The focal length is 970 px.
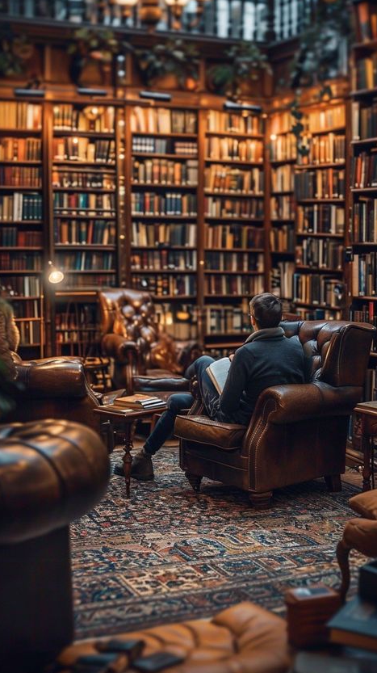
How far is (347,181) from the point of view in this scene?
8764 mm

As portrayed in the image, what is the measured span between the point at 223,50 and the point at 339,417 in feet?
17.8

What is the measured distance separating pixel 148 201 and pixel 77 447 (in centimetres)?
686

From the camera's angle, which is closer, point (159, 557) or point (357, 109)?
point (159, 557)

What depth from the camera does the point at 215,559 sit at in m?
4.78

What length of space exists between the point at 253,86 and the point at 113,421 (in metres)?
5.40

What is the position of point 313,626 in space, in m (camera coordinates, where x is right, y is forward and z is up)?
(0.40, 3.10, -0.92)

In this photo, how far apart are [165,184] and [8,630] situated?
715 centimetres

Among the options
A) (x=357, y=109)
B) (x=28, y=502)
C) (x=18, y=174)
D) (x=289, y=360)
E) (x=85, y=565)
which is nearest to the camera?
(x=28, y=502)

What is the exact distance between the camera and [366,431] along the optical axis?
18.5ft

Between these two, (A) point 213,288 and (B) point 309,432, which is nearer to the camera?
(B) point 309,432

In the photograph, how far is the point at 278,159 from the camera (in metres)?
10.1

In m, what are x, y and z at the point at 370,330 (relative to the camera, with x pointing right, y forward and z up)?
(1.13, 6.02, 0.04)

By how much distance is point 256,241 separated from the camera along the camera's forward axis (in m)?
10.3

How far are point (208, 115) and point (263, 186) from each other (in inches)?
37.2

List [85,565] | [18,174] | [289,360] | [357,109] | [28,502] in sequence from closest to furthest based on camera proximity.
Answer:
[28,502]
[85,565]
[289,360]
[357,109]
[18,174]

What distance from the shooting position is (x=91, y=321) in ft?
32.0

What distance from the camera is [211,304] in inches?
405

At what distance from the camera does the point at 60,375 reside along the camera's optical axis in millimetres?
6066

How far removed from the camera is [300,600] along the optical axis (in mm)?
3111

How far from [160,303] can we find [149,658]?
7461mm

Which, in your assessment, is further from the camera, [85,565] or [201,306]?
[201,306]

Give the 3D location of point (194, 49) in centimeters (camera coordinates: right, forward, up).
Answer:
(6, 982, 290)
